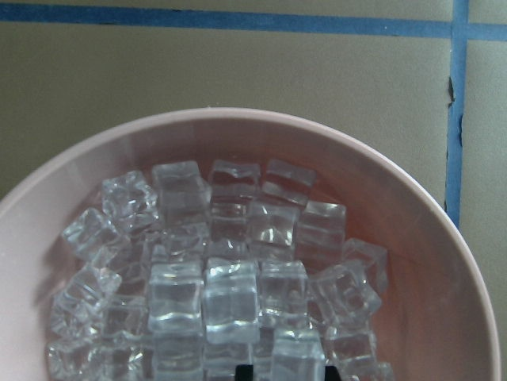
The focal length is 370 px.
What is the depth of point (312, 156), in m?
0.151
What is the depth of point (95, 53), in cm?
21.1
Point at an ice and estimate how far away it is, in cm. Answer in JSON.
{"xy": [230, 302], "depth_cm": 16.1}
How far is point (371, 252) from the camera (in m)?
0.181
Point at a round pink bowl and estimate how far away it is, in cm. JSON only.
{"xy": [436, 329], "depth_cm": 16.0}
